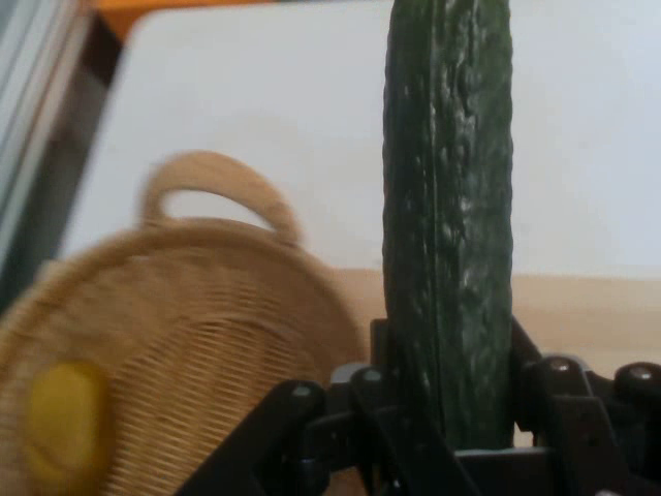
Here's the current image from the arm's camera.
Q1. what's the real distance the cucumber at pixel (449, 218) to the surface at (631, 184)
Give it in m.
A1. approximately 0.368 m

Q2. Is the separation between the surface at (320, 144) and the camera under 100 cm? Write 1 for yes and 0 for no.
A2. 1

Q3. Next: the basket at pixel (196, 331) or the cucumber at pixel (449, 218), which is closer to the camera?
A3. the cucumber

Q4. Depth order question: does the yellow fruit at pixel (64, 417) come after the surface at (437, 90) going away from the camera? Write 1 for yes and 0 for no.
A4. 1

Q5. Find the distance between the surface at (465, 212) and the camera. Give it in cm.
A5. approximately 14.4 cm

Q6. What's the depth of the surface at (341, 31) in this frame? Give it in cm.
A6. approximately 56.1 cm

